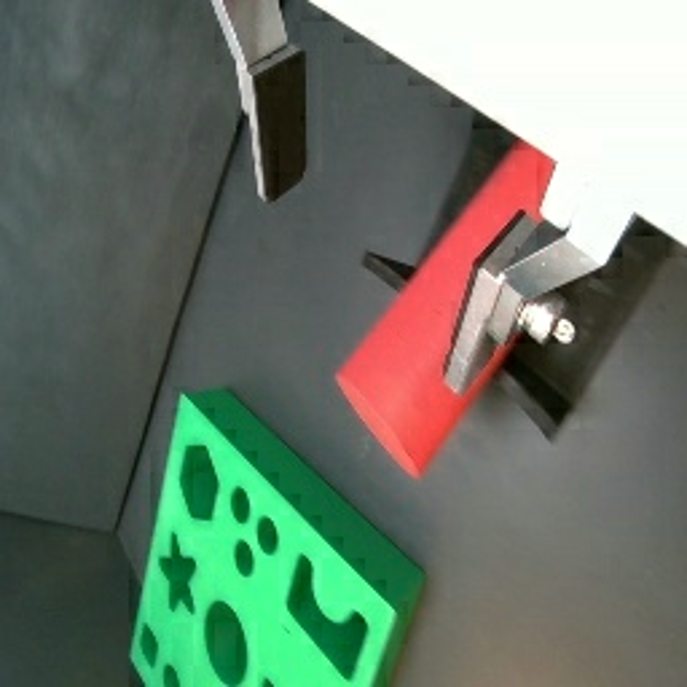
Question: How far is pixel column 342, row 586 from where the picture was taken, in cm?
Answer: 28.1 cm

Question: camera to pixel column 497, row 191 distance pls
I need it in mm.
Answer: 214 mm

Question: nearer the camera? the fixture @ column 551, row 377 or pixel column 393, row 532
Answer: The fixture @ column 551, row 377

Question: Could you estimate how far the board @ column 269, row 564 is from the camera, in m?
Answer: 0.317 m

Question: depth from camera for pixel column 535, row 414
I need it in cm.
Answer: 19.7 cm

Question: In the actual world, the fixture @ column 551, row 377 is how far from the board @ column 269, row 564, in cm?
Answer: 22.1 cm

